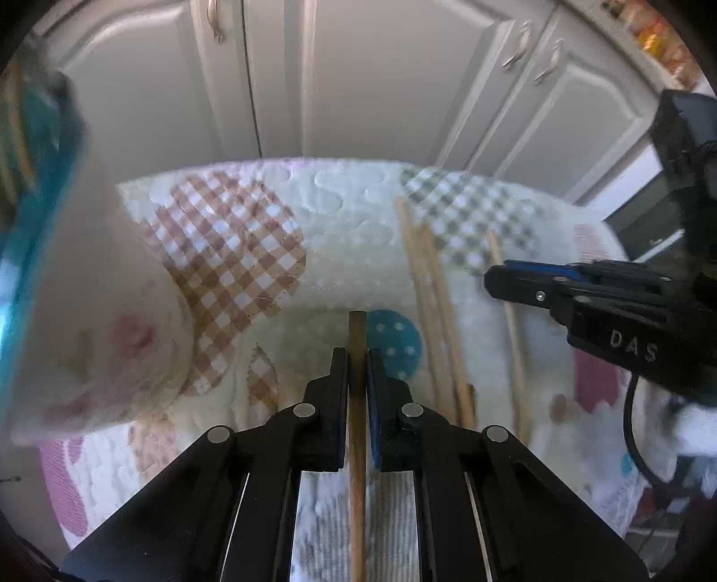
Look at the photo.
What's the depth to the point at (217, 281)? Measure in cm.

14.4 cm

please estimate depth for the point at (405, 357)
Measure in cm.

14.2 cm

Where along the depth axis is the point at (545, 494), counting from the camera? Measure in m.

0.042 m

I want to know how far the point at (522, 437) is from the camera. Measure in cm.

13.1 cm

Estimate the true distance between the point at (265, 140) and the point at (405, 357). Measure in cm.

49.7 cm

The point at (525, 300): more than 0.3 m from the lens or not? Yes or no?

no

